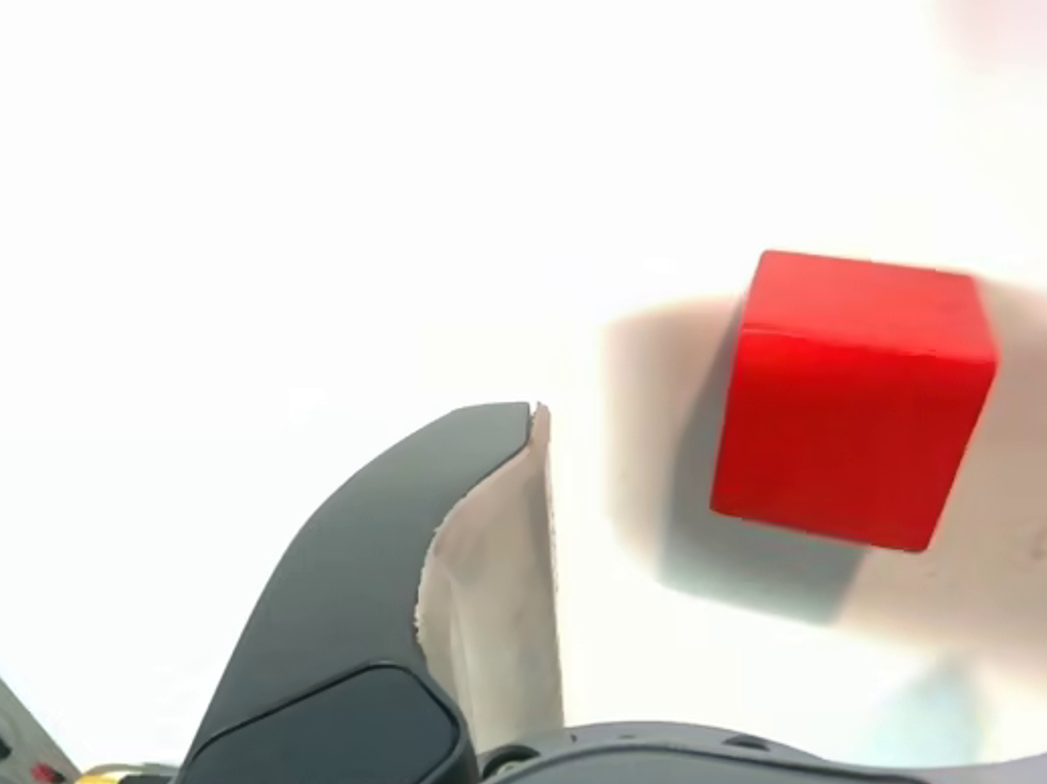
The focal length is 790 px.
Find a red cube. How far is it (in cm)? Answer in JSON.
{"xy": [864, 368], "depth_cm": 11.9}
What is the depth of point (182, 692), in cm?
34.9
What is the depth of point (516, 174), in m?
0.17
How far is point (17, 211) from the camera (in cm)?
21.5
